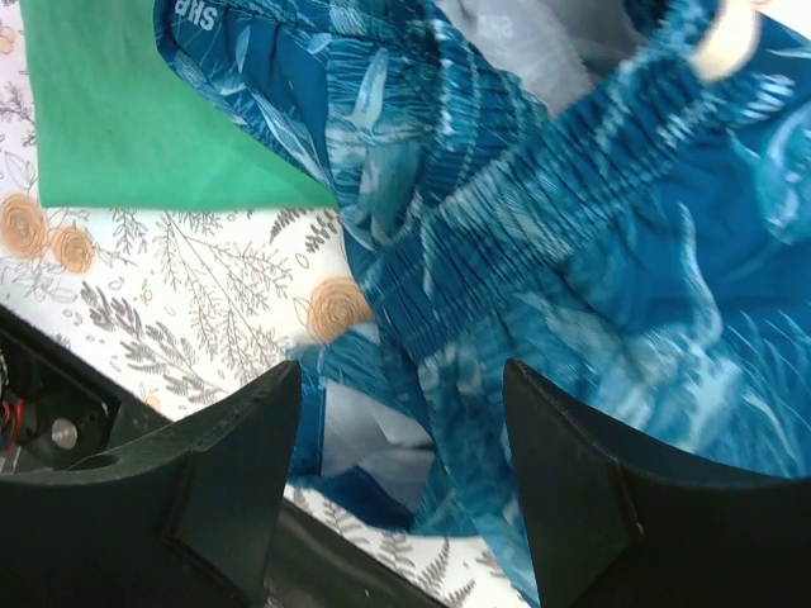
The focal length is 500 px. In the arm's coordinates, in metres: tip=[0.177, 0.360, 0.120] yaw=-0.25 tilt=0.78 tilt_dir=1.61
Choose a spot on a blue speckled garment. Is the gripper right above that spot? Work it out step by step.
Blue speckled garment: pixel (617, 243)
Where the gripper would land: (431, 348)
Gap right in the picture: about 0.062 m
Gap up in the picture: about 0.039 m
Picture right, in the arm's axes = (cos(yaw), sin(yaw)) = (cos(-0.25), sin(-0.25)) = (0.969, -0.247)
Picture up, in the arm's axes = (-sin(yaw), cos(yaw)) = (0.247, 0.969)
Move = gap right * picture right + gap up * picture up = 0.062 * (0.969, -0.247) + 0.039 * (0.247, 0.969) = (0.070, 0.022) m
New position = tip + move = (0.177, 0.360) + (0.070, 0.022) = (0.247, 0.382) m
Distance to move = sqrt(0.070^2 + 0.022^2) = 0.073 m
Lined up (within 0.02 m)? 0.073 >= 0.02, so no
